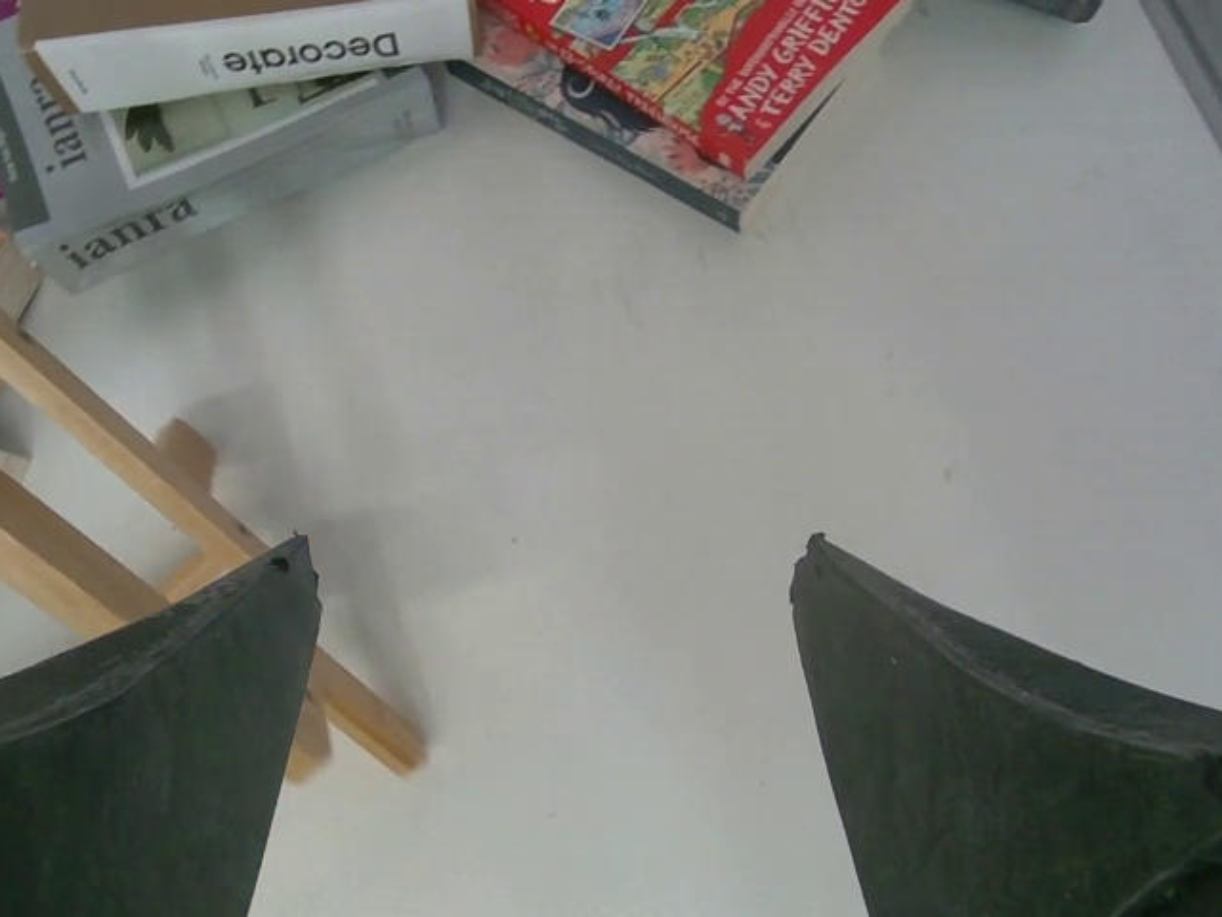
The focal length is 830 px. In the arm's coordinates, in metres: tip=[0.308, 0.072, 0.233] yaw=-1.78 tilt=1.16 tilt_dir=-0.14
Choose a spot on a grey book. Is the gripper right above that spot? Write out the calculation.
Grey book: at (126, 180)
Going straight down, the gripper lands at: (644, 627)
Error right in the image ≈ -0.255 m
Error up in the image ≈ 0.225 m
Image right, in the arm's axes = (cos(yaw), sin(yaw)) = (cos(-1.78), sin(-1.78)) = (-0.208, -0.978)
Image up, in the arm's axes = (-sin(yaw), cos(yaw)) = (0.978, -0.208)
Move = error right × image right + error up × image up = -0.255 × (-0.208, -0.978) + 0.225 × (0.978, -0.208) = (0.273, 0.203) m
Target = tip + move = (0.308, 0.072) + (0.273, 0.203) = (0.581, 0.275) m
Distance to move = √(0.273² + 0.203²) = 0.340 m
Lined up (within 0.02 m)? 0.340 ≥ 0.02, so no
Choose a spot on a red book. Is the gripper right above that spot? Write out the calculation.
Red book: at (728, 67)
Going straight down, the gripper lands at: (644, 627)
Error right in the image ≈ 0.051 m
Error up in the image ≈ 0.264 m
Image right, in the arm's axes = (cos(yaw), sin(yaw)) = (cos(-1.78), sin(-1.78)) = (-0.208, -0.978)
Image up, in the arm's axes = (-sin(yaw), cos(yaw)) = (0.978, -0.208)
Move = error right × image right + error up × image up = 0.051 × (-0.208, -0.978) + 0.264 × (0.978, -0.208) = (0.248, -0.105) m
Target = tip + move = (0.308, 0.072) + (0.248, -0.105) = (0.556, -0.033) m
Distance to move = √(0.248² + (-0.105)²) = 0.269 m
Lined up (within 0.02 m)? 0.269 ≥ 0.02, so no
